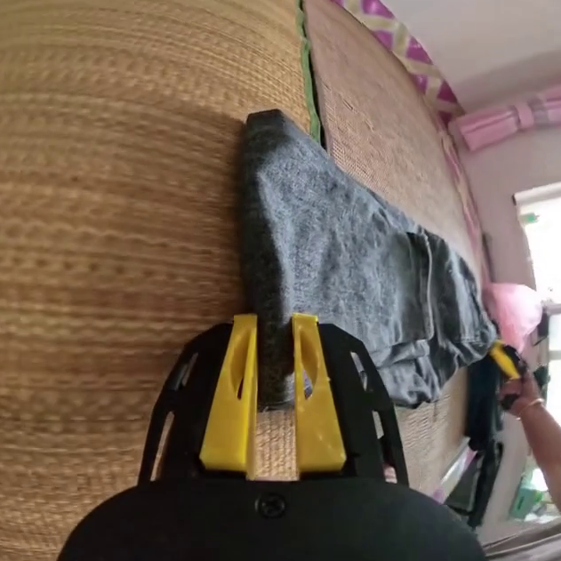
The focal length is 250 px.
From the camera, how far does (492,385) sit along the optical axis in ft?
2.348

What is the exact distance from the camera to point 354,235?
35.5 cm

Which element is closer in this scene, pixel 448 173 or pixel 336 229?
pixel 336 229

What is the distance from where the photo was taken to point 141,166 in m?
0.196

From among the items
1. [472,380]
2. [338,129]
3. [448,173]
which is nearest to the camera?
[338,129]

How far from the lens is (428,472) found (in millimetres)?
481

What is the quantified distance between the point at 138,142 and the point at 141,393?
0.223 meters

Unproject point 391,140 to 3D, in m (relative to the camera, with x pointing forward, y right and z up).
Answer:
(0.670, 0.337, 0.440)

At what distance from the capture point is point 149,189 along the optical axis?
0.647 feet

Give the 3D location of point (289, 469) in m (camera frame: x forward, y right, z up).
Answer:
(0.233, 0.011, -0.214)

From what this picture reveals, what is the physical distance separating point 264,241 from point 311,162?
5.46 inches

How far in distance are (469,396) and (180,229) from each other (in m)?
1.131

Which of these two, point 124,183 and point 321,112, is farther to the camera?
point 321,112

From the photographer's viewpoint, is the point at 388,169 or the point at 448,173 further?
the point at 448,173

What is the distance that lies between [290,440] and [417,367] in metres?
0.322

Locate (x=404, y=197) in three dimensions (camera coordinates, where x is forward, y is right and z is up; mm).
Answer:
(601, 322, 224)

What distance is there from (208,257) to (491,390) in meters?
1.109

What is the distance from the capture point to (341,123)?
18.45 inches

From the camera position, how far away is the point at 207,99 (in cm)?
25.6

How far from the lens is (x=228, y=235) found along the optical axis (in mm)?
235

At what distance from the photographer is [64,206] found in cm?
15.2

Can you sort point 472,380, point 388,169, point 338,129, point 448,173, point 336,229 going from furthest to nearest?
point 448,173, point 472,380, point 388,169, point 338,129, point 336,229

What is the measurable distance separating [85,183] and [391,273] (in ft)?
1.418
